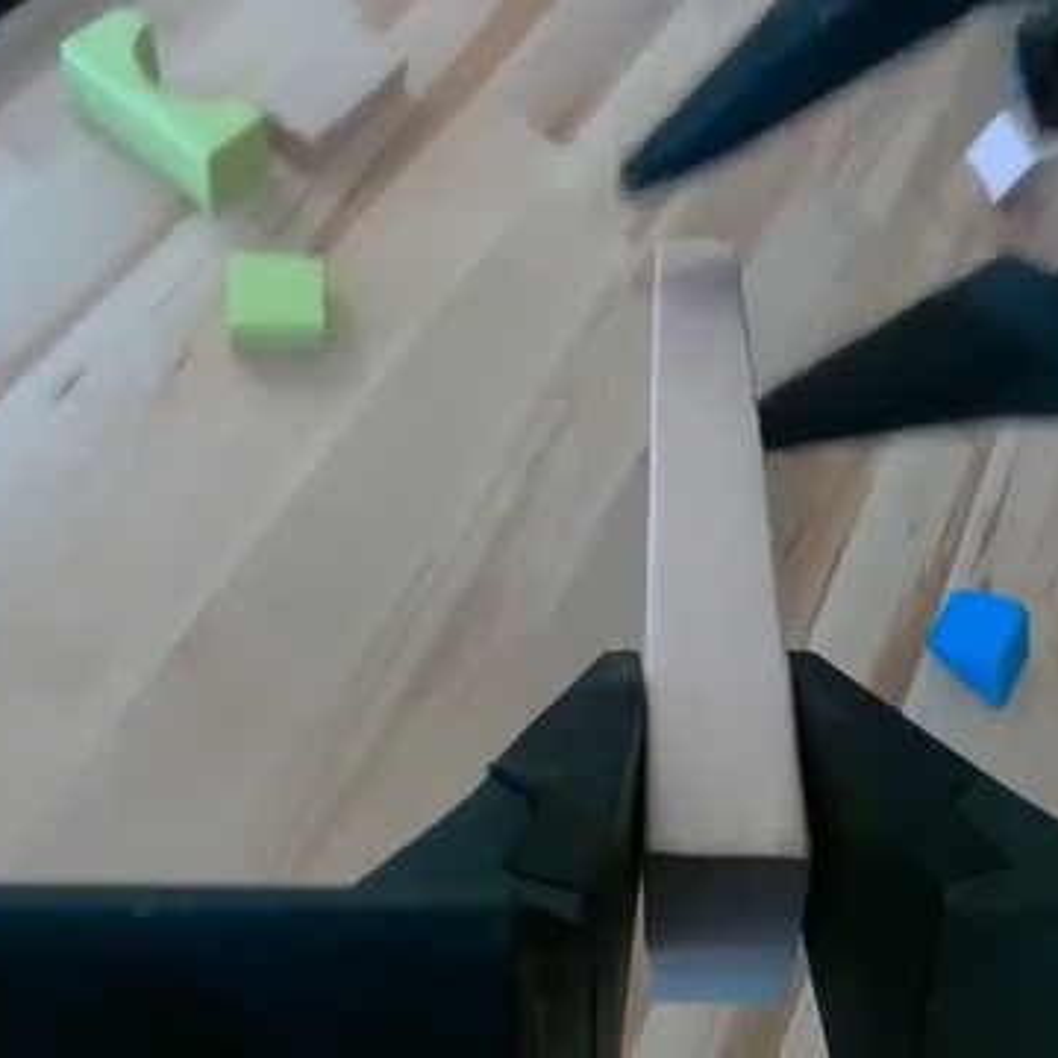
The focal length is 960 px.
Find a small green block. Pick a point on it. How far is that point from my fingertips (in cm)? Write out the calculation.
Where the fingertips would meet: at (715, 704), depth ≈ 11.0 cm
Small green block: at (277, 280), depth ≈ 32.0 cm
Forward = object depth - fingertip depth = 32.0 - 11.0 = 21.0 cm
Right of the fingertips ≈ -12.8 cm
Down from the fingertips ≈ -10.6 cm
Distance = sqrt(forward^2 + right^2 + down^2) = sqrt(21.0^2 + (-12.8)^2 + (-10.6)^2) = 26.8 cm
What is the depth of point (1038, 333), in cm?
16.9
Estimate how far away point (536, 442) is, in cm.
34.7
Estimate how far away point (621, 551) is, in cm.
34.3
